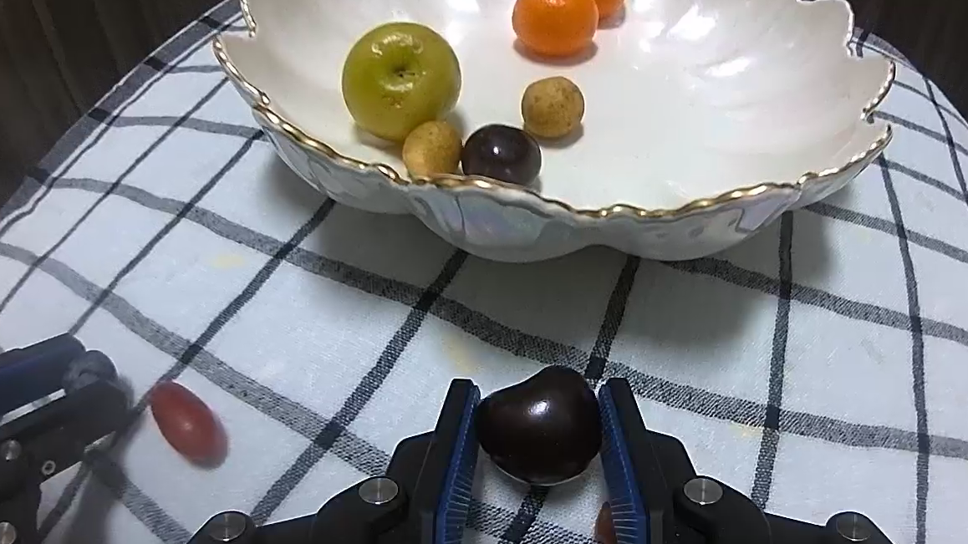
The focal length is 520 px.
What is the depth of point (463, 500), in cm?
9.0
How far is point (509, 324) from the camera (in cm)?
16.0
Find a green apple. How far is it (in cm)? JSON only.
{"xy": [401, 82], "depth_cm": 17.4}
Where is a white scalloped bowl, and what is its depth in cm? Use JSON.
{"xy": [698, 214], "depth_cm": 11.1}
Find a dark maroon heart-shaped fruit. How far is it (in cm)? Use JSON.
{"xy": [539, 424], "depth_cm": 10.5}
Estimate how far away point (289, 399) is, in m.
0.138
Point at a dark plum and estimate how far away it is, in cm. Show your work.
Position in the image: (501, 155)
Opposite edges: (463, 146), (540, 160)
Span in the image = sqrt((540 - 463)^2 + (160 - 146)^2) = 78 px
Real span: about 2.7 cm
Depth = focal length * real span / span in the image = 520 * 2.7 / 78 = 18.0 cm
